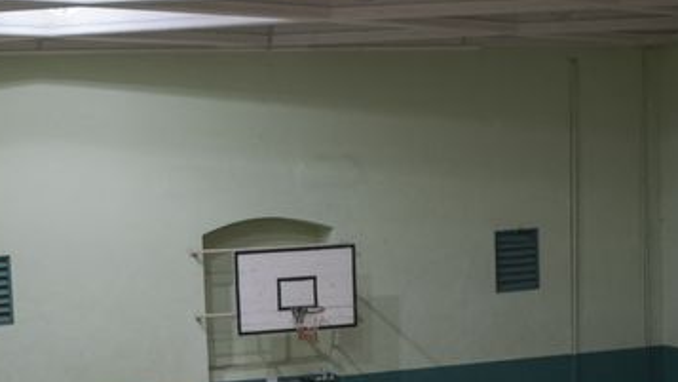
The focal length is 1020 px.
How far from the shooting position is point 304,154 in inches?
472

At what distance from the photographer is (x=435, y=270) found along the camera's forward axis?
41.2ft

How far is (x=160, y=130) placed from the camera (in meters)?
11.4

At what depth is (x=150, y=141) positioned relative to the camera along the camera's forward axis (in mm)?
11378

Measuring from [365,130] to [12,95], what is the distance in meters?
4.06

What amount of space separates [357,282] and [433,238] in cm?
111

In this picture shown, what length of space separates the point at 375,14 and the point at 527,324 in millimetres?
4955

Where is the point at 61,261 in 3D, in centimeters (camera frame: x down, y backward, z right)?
(77, -1106, -304)

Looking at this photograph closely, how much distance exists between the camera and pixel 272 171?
1187 centimetres

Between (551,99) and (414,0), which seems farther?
(551,99)

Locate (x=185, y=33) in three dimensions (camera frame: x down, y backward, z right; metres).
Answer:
(-1.64, -10.71, -1.60)

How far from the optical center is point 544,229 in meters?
13.0

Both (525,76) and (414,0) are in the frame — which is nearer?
(414,0)

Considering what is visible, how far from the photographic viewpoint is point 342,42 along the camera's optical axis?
38.6 ft

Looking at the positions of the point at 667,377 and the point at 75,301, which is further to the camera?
the point at 667,377

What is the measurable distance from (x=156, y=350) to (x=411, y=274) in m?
3.22

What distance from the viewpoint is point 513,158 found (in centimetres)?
1287

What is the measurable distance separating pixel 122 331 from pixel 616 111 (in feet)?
22.5

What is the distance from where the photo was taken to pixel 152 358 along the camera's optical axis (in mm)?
11366

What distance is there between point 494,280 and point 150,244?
4324 millimetres

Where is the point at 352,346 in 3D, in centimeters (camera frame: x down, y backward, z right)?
(188, -1221, 16)
